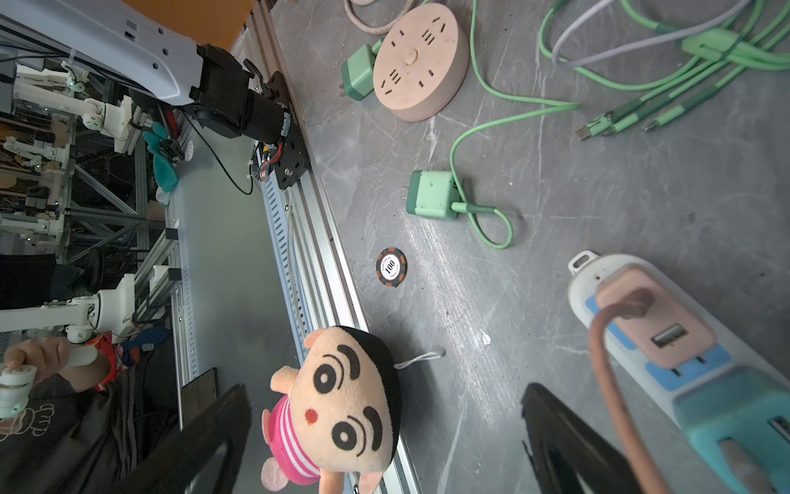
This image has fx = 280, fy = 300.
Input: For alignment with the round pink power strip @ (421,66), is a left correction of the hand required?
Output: No.
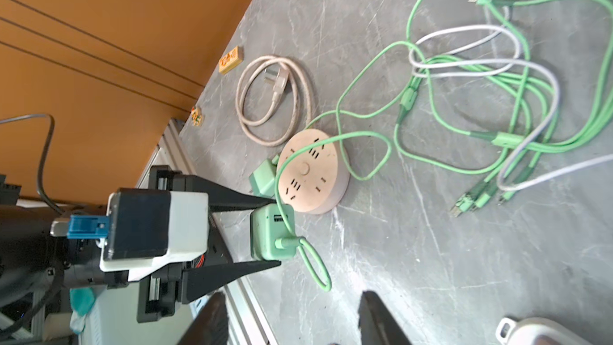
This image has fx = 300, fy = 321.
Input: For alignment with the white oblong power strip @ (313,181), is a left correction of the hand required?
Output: No.
